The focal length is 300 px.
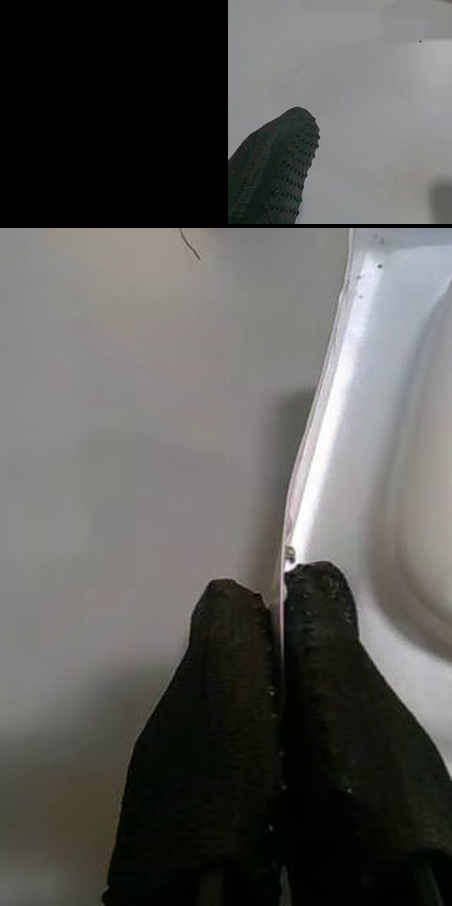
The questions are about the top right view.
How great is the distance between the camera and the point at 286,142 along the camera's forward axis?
8.0 centimetres

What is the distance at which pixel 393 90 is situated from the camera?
0.574 feet

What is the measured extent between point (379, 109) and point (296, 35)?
0.296 feet

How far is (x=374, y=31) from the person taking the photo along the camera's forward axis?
21.3 cm

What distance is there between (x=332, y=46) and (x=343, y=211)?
0.368 feet

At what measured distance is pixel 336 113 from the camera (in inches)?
6.61

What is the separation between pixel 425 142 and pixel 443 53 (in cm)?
7.2

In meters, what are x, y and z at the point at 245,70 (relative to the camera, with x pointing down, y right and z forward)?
(-0.026, -0.059, 0.198)

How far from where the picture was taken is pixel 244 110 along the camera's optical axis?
0.581 ft

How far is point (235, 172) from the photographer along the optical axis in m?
0.07

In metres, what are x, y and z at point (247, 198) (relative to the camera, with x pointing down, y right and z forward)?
(0.017, -0.018, 0.063)

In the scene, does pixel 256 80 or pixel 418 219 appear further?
pixel 256 80

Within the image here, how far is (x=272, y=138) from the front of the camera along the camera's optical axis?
0.252 ft

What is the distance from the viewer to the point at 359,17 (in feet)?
0.74

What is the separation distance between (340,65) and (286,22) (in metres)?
0.07

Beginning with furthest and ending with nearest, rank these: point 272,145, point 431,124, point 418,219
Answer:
point 431,124 > point 418,219 > point 272,145

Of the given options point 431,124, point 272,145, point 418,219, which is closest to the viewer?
point 272,145

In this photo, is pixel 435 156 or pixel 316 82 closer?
pixel 435 156

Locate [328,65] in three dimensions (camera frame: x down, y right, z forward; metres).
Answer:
(-0.030, -0.007, 0.194)

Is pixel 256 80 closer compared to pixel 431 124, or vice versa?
pixel 431 124

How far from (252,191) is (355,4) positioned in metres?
0.20

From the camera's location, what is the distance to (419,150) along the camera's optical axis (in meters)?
0.15

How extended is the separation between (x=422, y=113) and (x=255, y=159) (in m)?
0.11
